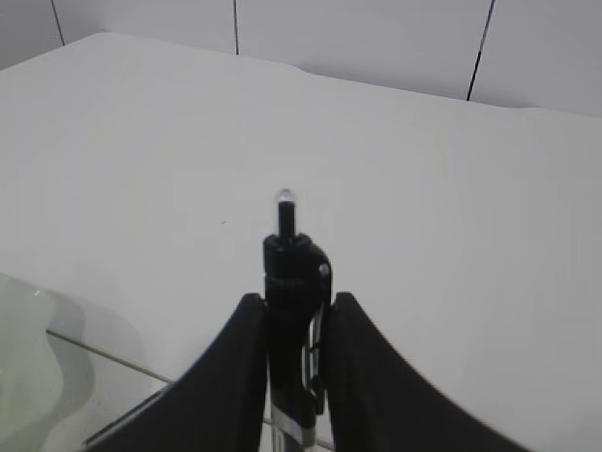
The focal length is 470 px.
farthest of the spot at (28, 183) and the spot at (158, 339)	the spot at (28, 183)
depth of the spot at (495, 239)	45.5 centimetres
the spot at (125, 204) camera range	48.7 centimetres
